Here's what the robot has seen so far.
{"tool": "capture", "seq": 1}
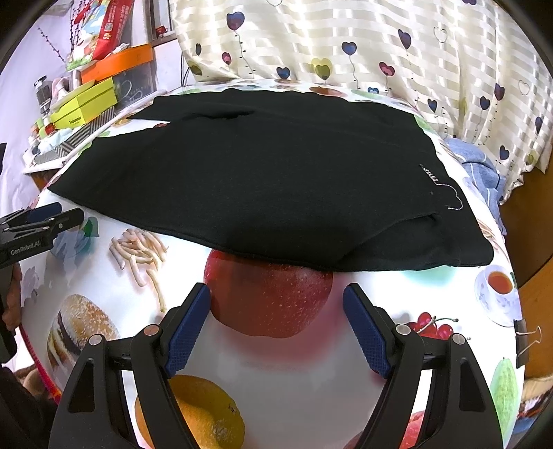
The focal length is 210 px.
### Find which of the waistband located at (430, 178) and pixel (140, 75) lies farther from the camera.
Pixel (140, 75) is the farther one.

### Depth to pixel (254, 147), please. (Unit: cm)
Depth: 21.0 cm.

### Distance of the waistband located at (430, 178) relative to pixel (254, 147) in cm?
I'd say 19.3 cm.

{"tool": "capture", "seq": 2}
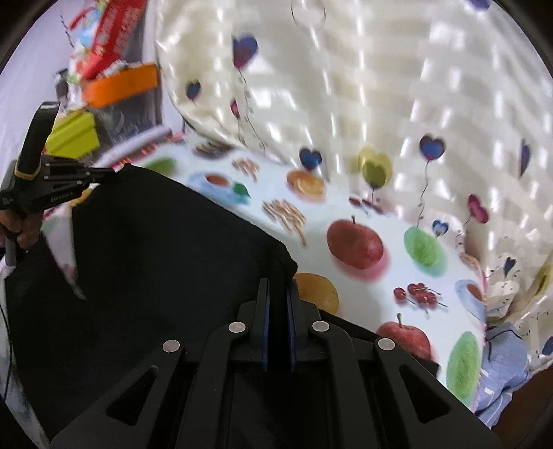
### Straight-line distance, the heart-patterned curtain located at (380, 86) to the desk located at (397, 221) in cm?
Straight line: 21.3 cm.

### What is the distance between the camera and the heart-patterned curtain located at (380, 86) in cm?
22.1 cm.

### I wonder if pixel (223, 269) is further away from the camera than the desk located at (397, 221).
No

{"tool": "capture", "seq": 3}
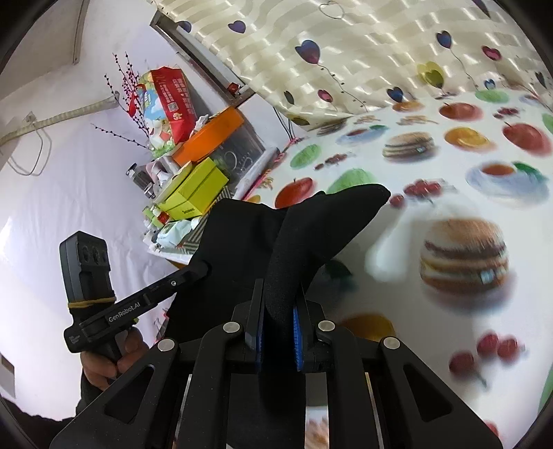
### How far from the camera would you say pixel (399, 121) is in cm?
I'd say 33.1 cm.

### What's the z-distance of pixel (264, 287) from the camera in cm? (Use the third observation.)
Pixel (264, 287) sits about 11.0 cm away.

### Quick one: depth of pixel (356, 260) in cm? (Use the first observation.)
About 12.7 cm from the camera.

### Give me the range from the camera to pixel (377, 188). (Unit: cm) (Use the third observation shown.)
Pixel (377, 188) sits about 14.6 cm away.

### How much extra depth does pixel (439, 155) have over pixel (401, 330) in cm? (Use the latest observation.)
7.8 cm farther.

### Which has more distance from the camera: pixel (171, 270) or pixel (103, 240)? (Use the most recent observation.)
My answer is pixel (171, 270).

